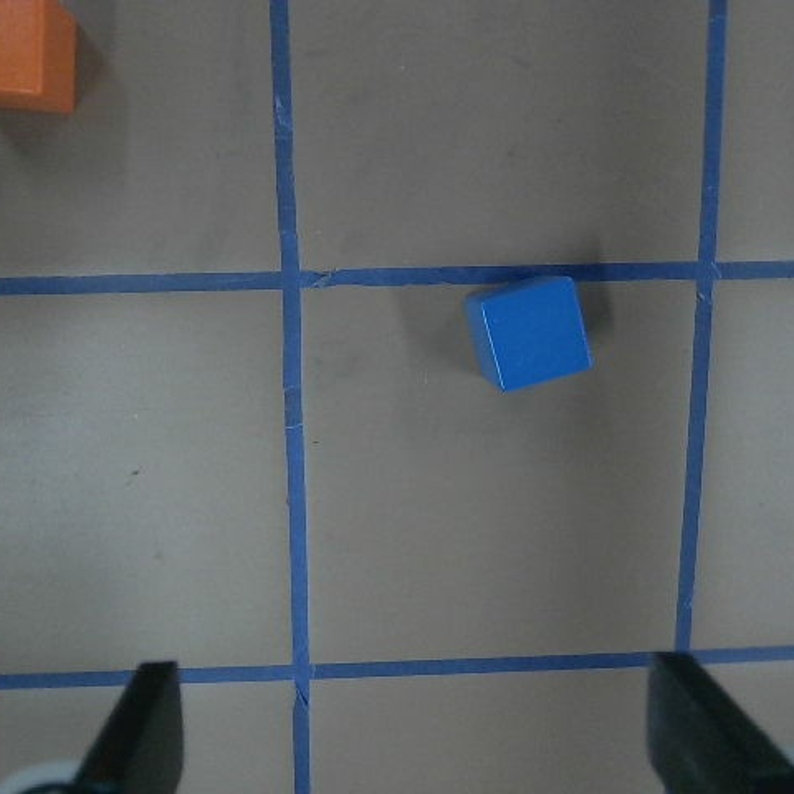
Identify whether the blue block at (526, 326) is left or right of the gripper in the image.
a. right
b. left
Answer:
a.
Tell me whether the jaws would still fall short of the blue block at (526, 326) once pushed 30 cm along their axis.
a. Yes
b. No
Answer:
b.
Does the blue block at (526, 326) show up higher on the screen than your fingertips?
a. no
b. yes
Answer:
b.
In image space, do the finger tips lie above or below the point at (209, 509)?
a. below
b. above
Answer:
a.
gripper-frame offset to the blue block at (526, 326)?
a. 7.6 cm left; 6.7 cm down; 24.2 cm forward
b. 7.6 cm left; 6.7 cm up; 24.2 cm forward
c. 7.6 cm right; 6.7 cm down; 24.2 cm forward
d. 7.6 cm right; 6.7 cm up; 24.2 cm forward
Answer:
d.
